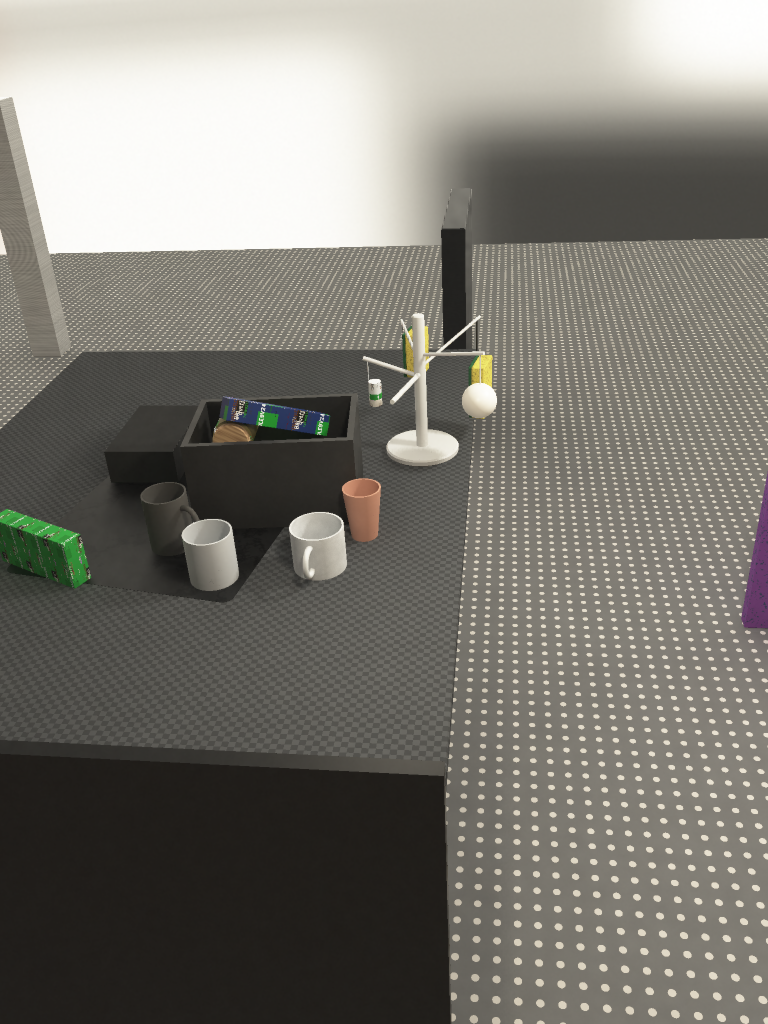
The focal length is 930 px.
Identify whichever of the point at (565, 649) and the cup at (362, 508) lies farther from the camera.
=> The point at (565, 649).
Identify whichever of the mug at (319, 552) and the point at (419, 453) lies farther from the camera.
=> The point at (419, 453).
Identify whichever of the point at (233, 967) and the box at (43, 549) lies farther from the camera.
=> The box at (43, 549).
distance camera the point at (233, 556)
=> Approx. 1.5 m.
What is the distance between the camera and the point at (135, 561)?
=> Approx. 1.6 m.
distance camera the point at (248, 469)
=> Approx. 1.6 m.
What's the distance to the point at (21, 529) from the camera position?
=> Approx. 1.6 m.
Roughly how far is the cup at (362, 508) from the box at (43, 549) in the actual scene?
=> Approx. 0.5 m.
